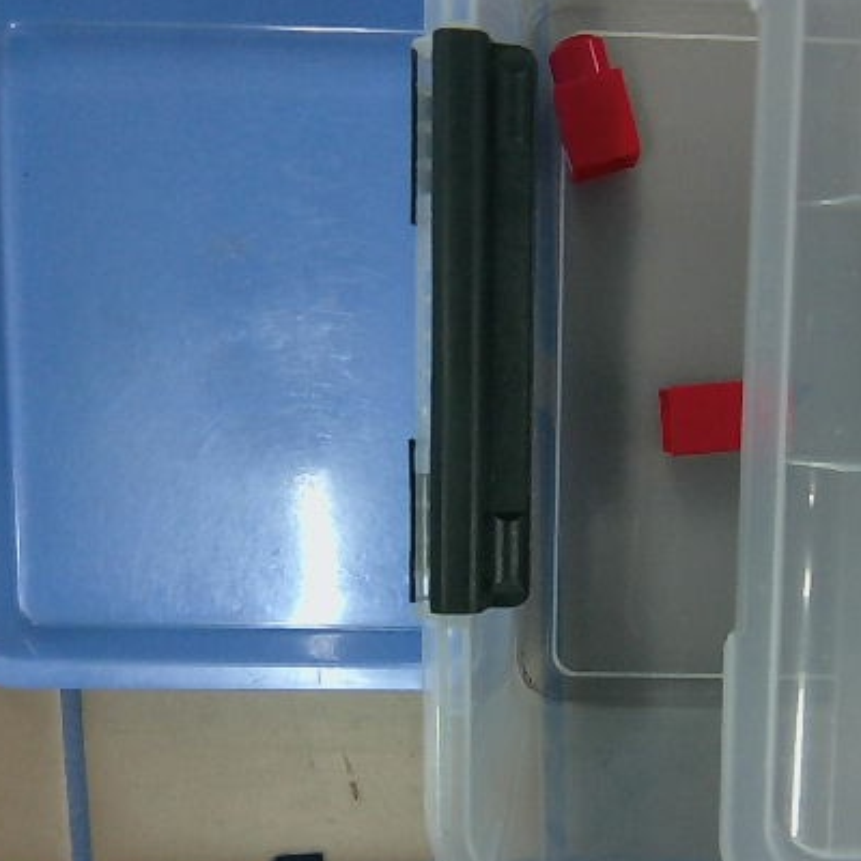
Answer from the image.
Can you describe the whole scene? A clear plastic container with a dark clip along its edge sits beside a shiny blue tray-like surface. A few red pieces lie in the container, one of them partly covered by a translucent plastic edge. A beige surface shows at the lower left.
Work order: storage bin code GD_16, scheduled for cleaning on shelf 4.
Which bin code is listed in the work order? The bin code listed is GD_16.
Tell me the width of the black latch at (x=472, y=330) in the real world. Around 3 centimeters, I'd say.
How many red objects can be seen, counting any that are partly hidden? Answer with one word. Two
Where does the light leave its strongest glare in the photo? The strongest glare is a bright white patch on the lower part of the blue surface.
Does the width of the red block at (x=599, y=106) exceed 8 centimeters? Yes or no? no
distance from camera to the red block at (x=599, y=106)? Its depth is about 44 centimeters.
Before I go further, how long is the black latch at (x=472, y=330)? Best guess, 18 centimeters.
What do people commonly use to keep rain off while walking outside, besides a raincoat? An umbrella
